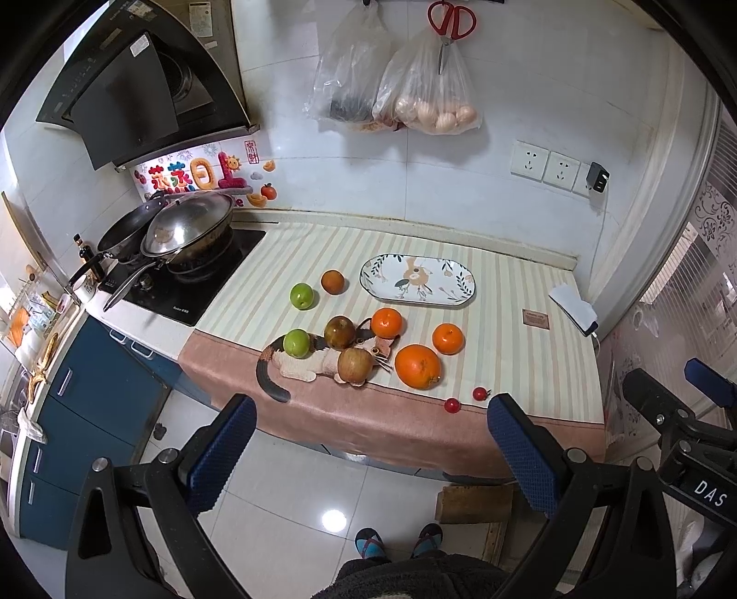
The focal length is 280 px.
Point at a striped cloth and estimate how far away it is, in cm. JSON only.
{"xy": [546, 369], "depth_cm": 51.9}
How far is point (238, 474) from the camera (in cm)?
104.3
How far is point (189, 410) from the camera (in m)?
1.239
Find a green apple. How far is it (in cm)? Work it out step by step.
Pixel: (295, 340)
Edge pixels: (293, 356), (300, 329)
Span in pixels = √((300 − 293)² + (356 − 329)²) = 28 px
True span ≈ 5.7 cm
Distance = focal length × true span ÷ span in pixels = 280 × 5.7 ÷ 28 = 57.0 cm
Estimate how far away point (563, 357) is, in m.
0.533
